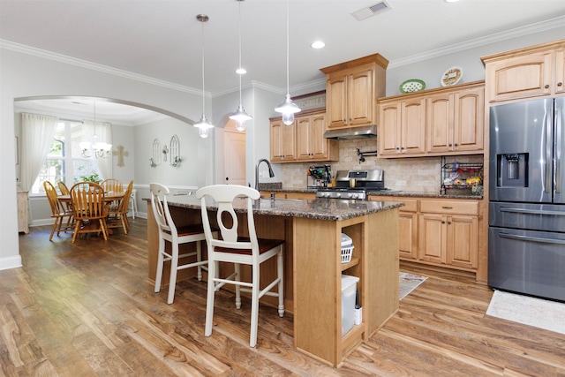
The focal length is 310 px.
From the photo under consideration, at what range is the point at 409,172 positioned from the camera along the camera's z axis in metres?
4.09

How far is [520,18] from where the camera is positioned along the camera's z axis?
10.0ft

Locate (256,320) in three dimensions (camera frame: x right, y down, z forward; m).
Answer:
(-0.17, 0.84, 1.98)

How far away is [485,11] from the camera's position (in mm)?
2930

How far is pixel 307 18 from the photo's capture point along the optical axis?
9.92ft

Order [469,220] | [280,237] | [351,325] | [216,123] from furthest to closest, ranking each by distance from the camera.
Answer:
[216,123] → [469,220] → [280,237] → [351,325]

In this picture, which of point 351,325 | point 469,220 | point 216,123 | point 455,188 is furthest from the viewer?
point 216,123

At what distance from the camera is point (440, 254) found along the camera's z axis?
3340 millimetres

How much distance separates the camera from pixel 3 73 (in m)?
3.58

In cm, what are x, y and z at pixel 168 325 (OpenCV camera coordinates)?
(-82, 99, 224)

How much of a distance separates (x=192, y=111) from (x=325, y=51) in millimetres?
2652

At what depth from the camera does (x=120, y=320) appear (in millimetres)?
2322

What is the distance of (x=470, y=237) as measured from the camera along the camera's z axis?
10.3 feet

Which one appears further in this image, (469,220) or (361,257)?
(469,220)

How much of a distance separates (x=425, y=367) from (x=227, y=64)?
3.97 meters

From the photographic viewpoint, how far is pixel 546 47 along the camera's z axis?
2.69 metres

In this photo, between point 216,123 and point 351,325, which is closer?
point 351,325

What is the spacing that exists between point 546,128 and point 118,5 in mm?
3885

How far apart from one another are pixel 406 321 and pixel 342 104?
293 centimetres

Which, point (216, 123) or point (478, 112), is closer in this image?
point (478, 112)

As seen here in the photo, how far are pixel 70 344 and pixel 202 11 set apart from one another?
9.41ft

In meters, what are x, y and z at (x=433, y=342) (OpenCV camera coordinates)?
(0.98, 0.99, 2.00)

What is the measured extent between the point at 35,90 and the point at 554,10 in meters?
5.65
